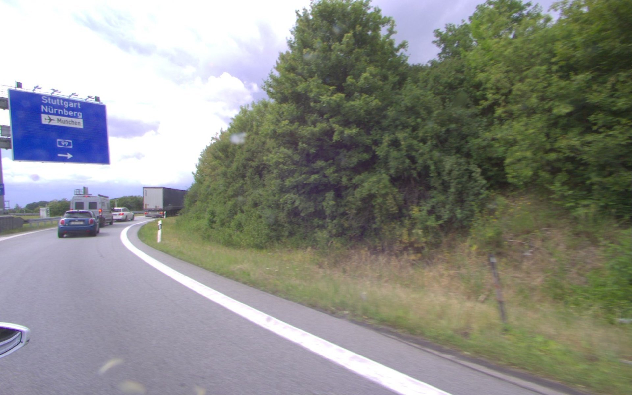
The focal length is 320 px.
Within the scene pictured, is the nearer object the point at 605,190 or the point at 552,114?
the point at 605,190

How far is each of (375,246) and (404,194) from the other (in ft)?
5.59

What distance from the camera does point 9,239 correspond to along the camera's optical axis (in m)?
15.9

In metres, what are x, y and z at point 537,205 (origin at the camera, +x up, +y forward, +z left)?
(-0.06, 8.25, -5.65)

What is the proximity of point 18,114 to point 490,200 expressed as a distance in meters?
34.7

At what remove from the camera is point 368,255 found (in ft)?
29.1

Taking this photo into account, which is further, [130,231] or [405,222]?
[130,231]

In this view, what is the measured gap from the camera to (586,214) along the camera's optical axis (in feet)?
21.6

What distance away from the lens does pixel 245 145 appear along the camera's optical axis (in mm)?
15560

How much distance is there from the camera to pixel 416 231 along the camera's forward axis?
27.3ft

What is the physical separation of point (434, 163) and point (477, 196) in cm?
142

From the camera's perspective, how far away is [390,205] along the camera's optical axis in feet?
28.8

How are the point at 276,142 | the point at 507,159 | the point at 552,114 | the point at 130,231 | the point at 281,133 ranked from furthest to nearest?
the point at 130,231 > the point at 276,142 > the point at 281,133 > the point at 507,159 > the point at 552,114

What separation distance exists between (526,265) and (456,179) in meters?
2.97

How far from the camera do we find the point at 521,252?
7.18 meters

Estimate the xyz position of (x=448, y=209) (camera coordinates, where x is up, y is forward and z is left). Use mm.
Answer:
(-147, 8557, -3494)

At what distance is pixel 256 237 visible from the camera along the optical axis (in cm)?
1260

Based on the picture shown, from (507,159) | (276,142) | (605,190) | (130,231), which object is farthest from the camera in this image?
(130,231)

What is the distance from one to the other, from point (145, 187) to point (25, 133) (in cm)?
1677

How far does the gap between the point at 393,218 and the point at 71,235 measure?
18467 millimetres

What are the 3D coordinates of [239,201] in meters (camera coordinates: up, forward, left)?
(0.10, 16.76, 3.97)

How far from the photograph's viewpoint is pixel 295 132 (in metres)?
10.9
